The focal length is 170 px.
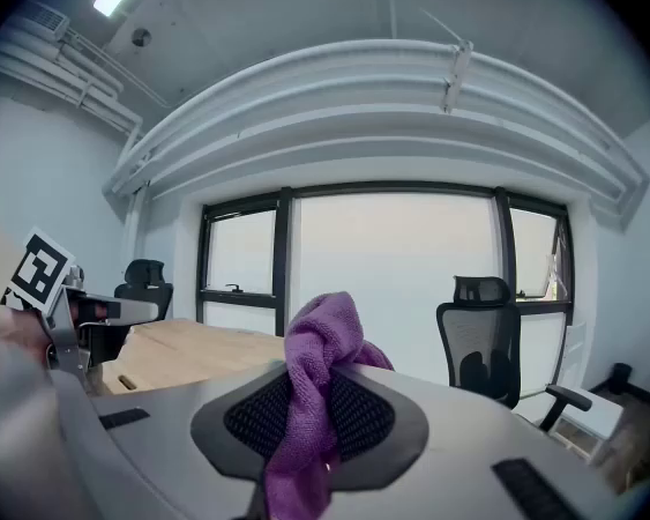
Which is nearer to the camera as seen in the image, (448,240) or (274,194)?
(448,240)

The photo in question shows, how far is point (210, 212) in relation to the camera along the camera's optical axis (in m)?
1.43

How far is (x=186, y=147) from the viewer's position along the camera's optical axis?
938 millimetres

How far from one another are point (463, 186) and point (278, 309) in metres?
1.55

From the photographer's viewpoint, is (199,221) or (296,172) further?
(199,221)

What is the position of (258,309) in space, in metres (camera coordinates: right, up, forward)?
(-0.515, -0.372, 1.249)

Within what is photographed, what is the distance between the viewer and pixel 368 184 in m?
1.13

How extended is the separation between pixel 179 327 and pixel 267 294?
631 mm

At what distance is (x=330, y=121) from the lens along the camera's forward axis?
0.86 meters

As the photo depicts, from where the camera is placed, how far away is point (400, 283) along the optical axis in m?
1.06

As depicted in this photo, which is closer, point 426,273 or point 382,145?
point 382,145

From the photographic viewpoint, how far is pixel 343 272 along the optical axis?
116.3cm

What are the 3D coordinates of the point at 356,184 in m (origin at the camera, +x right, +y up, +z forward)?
(0.214, 0.522, 1.157)

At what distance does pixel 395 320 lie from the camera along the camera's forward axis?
1048mm

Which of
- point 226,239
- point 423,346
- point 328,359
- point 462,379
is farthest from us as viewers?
point 226,239

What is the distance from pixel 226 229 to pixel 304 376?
161.9 centimetres

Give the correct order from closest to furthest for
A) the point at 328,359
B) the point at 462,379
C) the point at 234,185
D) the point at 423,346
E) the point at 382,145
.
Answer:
the point at 328,359, the point at 462,379, the point at 382,145, the point at 423,346, the point at 234,185

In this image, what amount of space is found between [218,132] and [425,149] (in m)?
1.21

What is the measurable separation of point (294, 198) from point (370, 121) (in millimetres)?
707

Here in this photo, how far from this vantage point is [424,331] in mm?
990

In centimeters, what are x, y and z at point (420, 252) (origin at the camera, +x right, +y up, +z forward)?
(60.9, 5.6, 103.7)

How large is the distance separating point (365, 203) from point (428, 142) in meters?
0.53

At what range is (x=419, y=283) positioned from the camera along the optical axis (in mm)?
1025
